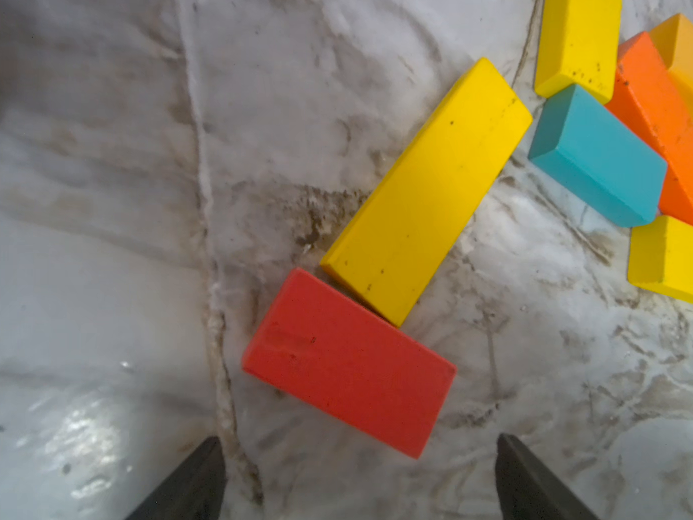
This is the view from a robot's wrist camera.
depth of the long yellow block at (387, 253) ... 4.1 inches.
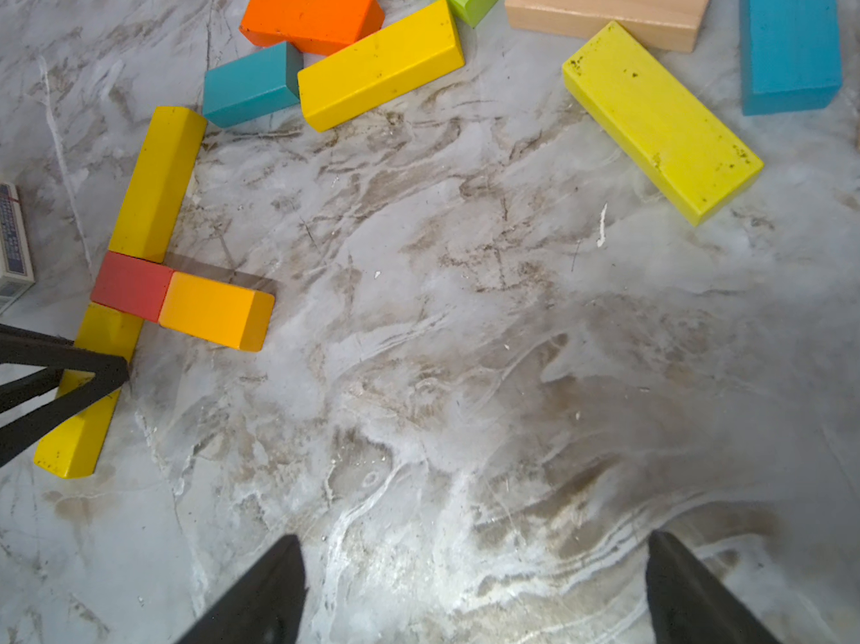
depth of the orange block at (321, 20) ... 9.6 inches.
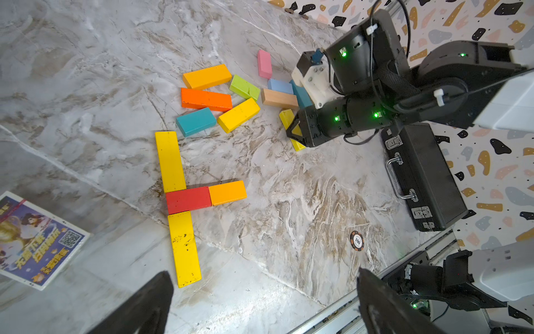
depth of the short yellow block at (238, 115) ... 14.0 inches.
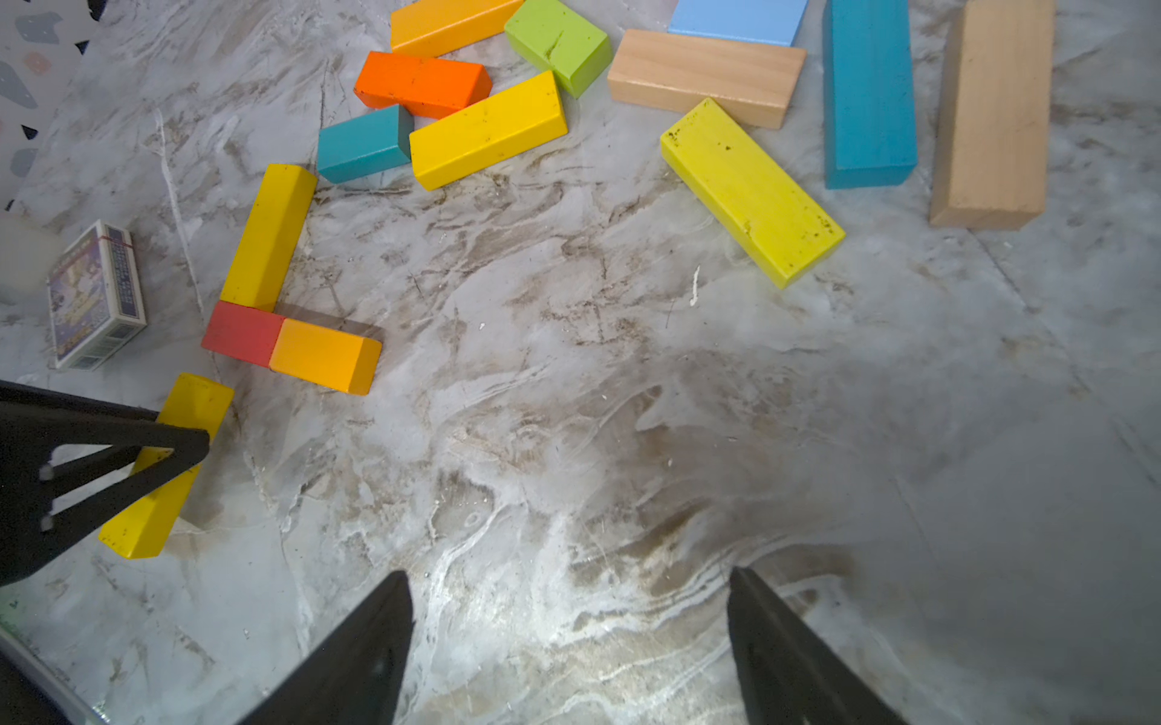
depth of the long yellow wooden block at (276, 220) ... 10.1 inches.
